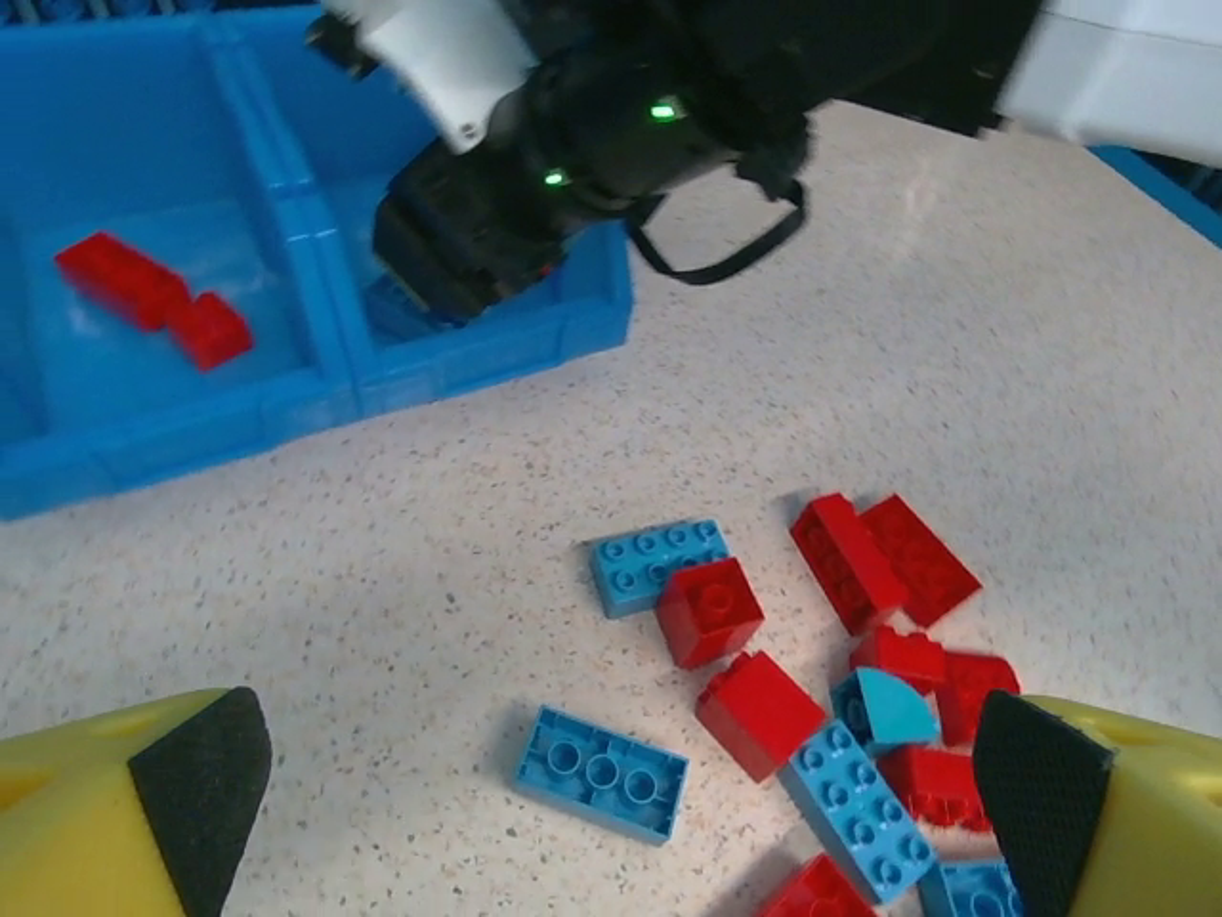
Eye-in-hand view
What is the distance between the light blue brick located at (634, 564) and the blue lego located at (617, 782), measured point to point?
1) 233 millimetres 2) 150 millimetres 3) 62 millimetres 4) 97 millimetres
4) 97 millimetres
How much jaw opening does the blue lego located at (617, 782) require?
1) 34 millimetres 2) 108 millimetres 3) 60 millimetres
1) 34 millimetres
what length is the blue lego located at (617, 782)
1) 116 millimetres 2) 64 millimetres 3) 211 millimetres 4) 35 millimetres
2) 64 millimetres
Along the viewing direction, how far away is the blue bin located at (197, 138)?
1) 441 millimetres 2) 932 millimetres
1) 441 millimetres
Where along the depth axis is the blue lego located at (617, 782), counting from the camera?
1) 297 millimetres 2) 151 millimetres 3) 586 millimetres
1) 297 millimetres
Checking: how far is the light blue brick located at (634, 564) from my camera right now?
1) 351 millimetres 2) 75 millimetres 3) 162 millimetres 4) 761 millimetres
1) 351 millimetres
